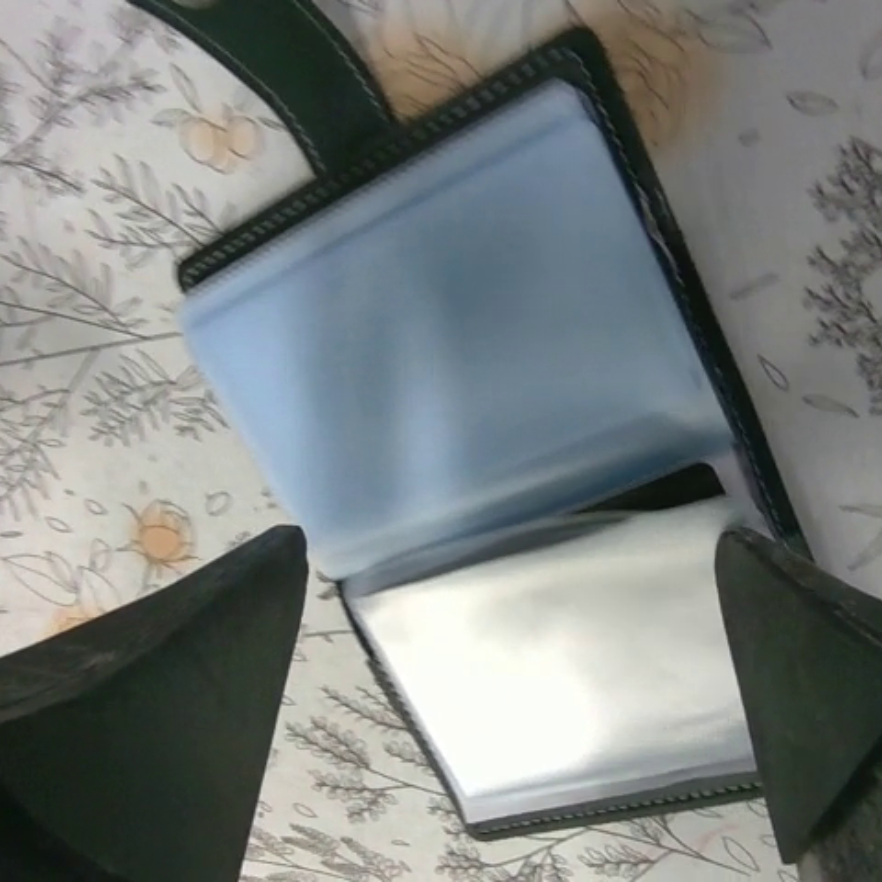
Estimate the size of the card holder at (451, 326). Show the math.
Actual size ≈ 15.9 cm
Edge pixels: (364, 138), (711, 802)
Size in pixels = sqrt((711 - 364)^2 + (802 - 138)^2) = 749 px
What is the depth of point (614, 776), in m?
0.18
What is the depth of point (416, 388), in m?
0.16
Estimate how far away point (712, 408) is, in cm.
15.2
